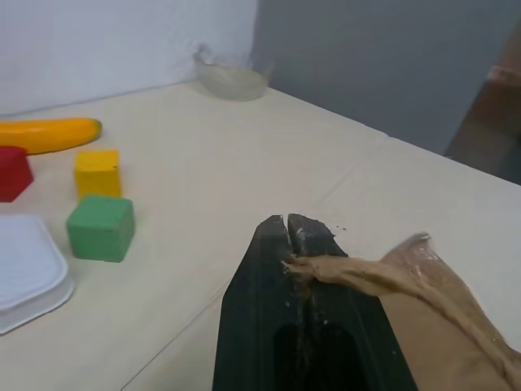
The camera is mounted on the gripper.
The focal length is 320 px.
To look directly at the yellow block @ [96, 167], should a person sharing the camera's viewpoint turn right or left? left
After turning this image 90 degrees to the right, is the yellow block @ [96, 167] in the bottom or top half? top
